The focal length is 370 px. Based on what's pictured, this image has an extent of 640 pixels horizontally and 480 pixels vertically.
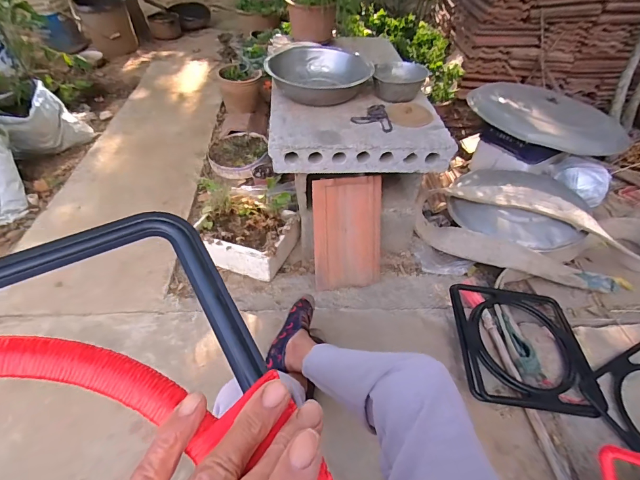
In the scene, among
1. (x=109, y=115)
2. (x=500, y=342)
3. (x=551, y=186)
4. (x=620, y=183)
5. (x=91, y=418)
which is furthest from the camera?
(x=109, y=115)

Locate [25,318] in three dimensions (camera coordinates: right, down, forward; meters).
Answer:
(-0.822, 0.219, 1.003)

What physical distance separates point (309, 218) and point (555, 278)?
2.662ft

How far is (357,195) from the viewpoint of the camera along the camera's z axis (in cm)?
108.7

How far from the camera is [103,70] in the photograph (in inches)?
91.65

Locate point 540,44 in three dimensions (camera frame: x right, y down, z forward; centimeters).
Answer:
(119.7, -106.2, 201.0)

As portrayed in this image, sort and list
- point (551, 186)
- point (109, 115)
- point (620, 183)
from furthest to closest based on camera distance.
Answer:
point (109, 115) → point (620, 183) → point (551, 186)

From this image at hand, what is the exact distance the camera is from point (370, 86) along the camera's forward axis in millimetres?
1207

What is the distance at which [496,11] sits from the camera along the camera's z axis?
1.89 meters

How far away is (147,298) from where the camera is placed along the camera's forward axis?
1.10 meters

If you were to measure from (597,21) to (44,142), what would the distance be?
113.44 inches

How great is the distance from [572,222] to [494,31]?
1325mm

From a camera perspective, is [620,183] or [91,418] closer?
[91,418]

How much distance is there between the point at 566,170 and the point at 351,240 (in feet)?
3.41

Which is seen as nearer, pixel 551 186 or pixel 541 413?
pixel 541 413

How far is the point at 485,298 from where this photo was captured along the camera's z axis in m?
1.10

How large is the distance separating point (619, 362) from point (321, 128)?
39.55 inches

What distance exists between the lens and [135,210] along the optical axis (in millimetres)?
1335

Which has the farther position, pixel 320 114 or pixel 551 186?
pixel 551 186

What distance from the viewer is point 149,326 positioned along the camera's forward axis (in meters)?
1.02

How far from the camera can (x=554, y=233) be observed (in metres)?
1.17

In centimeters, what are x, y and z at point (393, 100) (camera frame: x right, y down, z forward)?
(22.7, -43.4, 114.1)

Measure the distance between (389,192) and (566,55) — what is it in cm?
184.5
